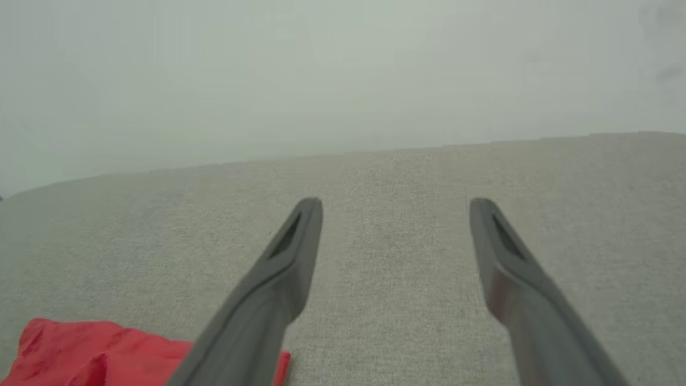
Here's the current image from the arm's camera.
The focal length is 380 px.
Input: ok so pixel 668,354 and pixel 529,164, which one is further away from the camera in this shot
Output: pixel 529,164
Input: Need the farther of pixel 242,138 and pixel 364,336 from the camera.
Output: pixel 242,138
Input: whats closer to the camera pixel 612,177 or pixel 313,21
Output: pixel 612,177
